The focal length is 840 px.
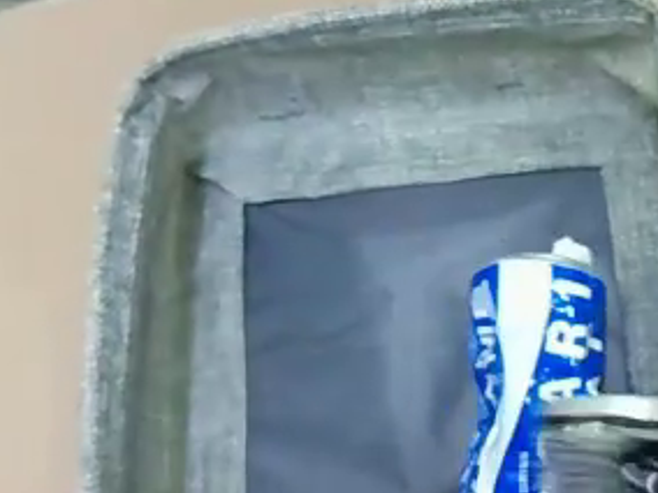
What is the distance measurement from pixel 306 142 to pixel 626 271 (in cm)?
15.2

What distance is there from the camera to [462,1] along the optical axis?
0.311 meters

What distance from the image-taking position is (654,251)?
0.326 meters

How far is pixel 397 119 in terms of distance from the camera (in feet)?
1.205

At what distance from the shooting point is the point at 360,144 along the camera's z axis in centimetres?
37.5

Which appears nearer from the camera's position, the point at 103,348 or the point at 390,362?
the point at 103,348

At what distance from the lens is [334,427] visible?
0.338 m

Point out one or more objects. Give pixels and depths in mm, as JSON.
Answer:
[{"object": "basket", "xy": [151, 431], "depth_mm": 317}]

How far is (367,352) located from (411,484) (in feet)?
0.190

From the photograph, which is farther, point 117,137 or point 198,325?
point 198,325

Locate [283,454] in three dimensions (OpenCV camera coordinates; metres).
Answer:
(-0.020, 0.085, 0.338)

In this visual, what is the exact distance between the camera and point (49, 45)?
1.535 ft

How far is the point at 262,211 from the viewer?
1.245 feet

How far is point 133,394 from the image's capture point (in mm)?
305

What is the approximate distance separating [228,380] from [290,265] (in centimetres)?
5.7

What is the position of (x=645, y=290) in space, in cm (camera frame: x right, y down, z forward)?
(12.7, 1.7, 32.2)

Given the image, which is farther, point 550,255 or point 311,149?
point 311,149

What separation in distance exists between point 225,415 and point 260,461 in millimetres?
25
